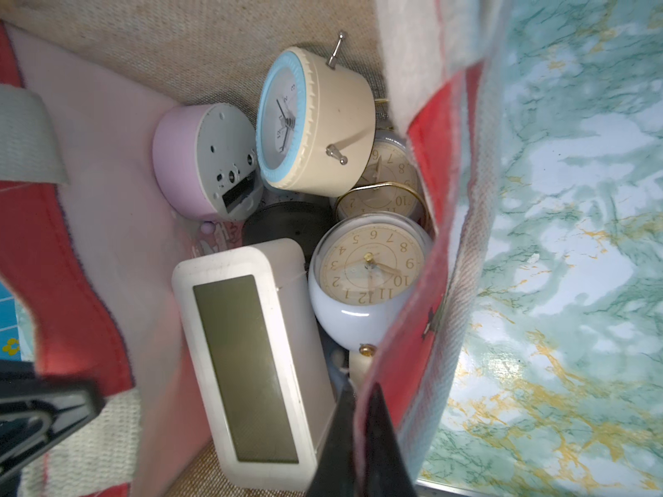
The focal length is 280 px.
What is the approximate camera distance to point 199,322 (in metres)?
0.174

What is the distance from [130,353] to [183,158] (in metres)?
0.116

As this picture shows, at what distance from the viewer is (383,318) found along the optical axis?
156 mm

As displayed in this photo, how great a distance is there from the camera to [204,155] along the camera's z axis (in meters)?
0.196

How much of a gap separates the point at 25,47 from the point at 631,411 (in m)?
0.465

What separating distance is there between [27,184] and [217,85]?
0.407 ft

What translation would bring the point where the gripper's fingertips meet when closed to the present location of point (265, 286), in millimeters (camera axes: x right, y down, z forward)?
(-40, -30, 59)

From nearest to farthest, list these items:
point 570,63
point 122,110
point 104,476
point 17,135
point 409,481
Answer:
point 409,481
point 17,135
point 104,476
point 122,110
point 570,63

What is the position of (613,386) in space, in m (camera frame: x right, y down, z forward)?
(0.247, 0.113, 0.234)

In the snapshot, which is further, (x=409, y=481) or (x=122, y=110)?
(x=122, y=110)

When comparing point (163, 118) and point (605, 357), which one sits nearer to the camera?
point (163, 118)

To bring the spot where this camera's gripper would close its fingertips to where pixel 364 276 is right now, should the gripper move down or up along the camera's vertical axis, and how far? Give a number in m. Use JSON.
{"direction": "up", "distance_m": 0.034}

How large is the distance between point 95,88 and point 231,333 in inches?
5.82

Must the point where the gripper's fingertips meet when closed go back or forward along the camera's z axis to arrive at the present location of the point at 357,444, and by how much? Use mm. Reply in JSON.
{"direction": "back", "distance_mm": 27}

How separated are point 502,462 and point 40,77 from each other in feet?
1.421

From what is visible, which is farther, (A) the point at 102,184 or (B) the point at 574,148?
(B) the point at 574,148

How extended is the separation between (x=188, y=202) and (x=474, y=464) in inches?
13.90

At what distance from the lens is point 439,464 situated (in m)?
0.294

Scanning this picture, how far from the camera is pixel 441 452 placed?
29.3 centimetres

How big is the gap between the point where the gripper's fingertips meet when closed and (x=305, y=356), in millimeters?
76

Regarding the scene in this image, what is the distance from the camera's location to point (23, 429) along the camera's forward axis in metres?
0.116

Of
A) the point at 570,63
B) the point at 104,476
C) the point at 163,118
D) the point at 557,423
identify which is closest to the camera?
the point at 104,476

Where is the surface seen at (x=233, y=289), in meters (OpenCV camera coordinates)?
(-0.056, 0.022, 0.162)

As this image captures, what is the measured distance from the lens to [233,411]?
0.181 metres

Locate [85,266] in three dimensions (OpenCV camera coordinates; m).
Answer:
(-0.127, 0.009, 0.150)

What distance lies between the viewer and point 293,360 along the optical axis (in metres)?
0.159

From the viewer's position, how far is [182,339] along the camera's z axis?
0.626ft
